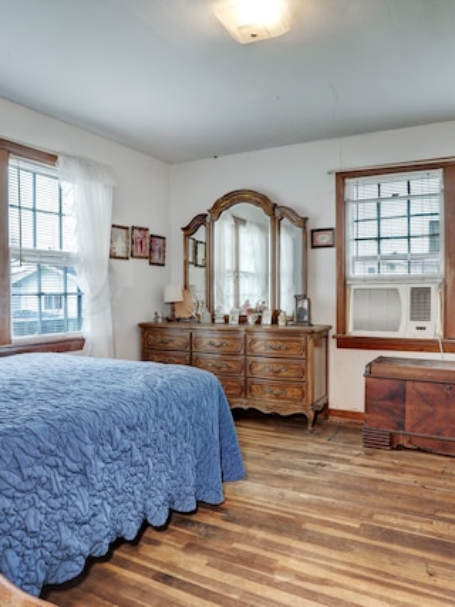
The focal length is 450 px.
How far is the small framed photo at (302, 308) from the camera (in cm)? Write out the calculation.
Edge pixels: (303, 294), (303, 325)
True span ≈ 28.3 cm
Span in the image = 325 - 294 = 31 px
Distance = focal length * true span / span in the image = 450 * 28.3 / 31 = 410.8 cm
